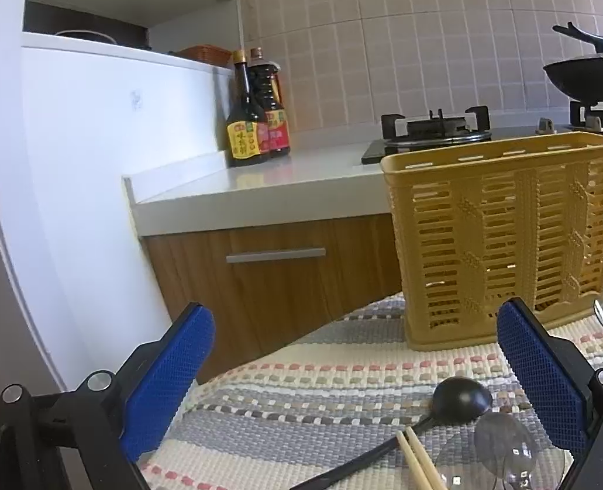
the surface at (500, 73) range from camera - 0.811 metres
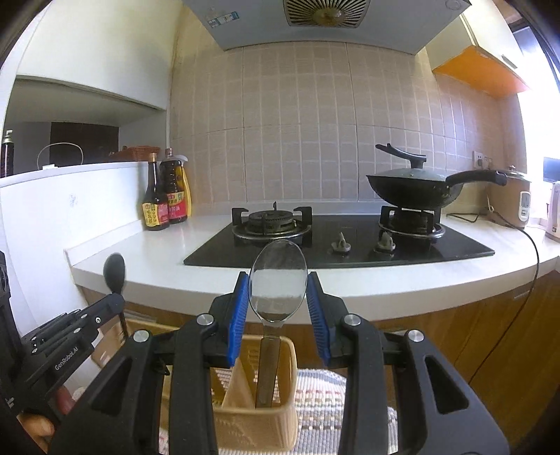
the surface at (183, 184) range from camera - 0.795 metres
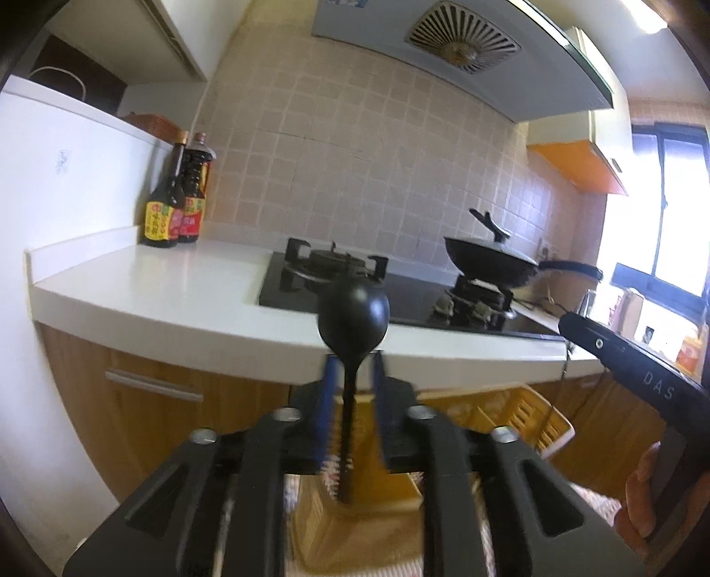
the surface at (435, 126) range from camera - 0.802 metres
